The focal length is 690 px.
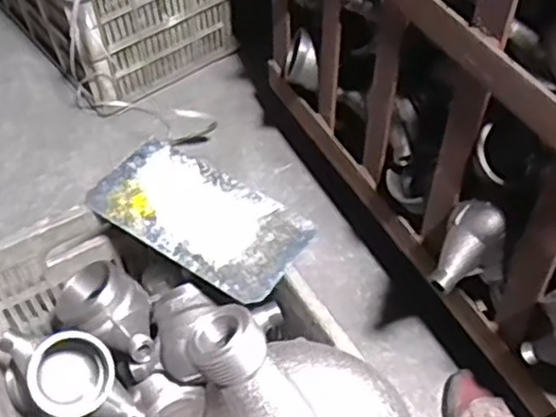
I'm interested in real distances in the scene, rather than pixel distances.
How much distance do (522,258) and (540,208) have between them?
0.086 m

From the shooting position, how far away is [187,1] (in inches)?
46.85

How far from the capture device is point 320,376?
0.248 meters

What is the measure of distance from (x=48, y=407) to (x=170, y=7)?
0.750 m

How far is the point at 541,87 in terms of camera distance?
0.560m

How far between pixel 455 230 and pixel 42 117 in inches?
31.75

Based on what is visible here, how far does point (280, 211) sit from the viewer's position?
0.727 meters

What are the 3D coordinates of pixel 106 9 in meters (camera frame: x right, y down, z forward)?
(-0.273, -0.315, 1.088)

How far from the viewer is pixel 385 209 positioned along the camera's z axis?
0.917 m

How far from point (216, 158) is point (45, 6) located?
0.390m

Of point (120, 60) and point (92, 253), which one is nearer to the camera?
point (92, 253)

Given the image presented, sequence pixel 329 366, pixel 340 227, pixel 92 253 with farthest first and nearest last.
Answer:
pixel 340 227 > pixel 92 253 > pixel 329 366

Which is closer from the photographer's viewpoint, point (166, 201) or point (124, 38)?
point (166, 201)

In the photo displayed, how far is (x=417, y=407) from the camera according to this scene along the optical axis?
0.869 metres

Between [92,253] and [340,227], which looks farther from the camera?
[340,227]

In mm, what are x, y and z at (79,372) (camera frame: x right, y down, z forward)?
(-207, 171, 711)

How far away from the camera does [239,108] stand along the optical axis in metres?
1.223

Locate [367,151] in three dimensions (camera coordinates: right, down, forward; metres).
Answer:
(0.117, -0.075, 0.905)

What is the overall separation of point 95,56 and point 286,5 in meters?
0.358

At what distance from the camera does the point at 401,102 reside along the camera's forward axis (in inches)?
33.22

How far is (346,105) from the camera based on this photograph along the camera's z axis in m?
0.973

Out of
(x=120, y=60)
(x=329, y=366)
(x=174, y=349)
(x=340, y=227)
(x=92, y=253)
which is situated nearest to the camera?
(x=329, y=366)

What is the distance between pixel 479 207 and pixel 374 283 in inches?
11.93
